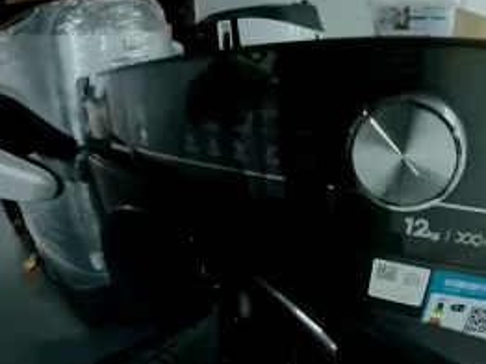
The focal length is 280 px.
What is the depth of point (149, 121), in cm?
27.3
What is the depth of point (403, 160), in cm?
14.4
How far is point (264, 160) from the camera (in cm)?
20.7
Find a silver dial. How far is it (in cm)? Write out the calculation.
Location: (407, 153)
Opposite edges: (352, 170), (464, 136)
Size in pixels = √((464 − 352)² + (170 − 136)²) = 117 px
Actual size ≈ 6.3 cm
Distance from the camera = focal length × actual size ÷ size in pixels = 280 × 6.3 ÷ 117 = 15.1 cm
